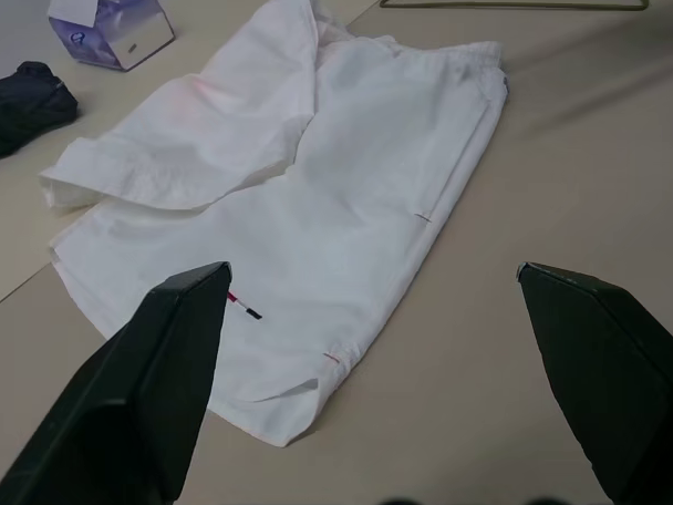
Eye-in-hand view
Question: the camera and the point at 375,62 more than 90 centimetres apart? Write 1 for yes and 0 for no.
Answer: 0

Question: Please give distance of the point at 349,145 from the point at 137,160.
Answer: Approx. 16.3 centimetres

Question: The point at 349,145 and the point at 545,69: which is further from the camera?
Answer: The point at 545,69

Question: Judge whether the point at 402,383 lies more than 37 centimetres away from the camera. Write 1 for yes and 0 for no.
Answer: 0

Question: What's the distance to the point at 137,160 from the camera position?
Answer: Approx. 33.2 centimetres

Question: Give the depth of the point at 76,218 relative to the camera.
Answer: Approx. 34.8 centimetres

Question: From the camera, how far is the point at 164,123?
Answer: Approx. 37.5 centimetres

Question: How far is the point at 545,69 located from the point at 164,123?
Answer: Approx. 33.1 centimetres

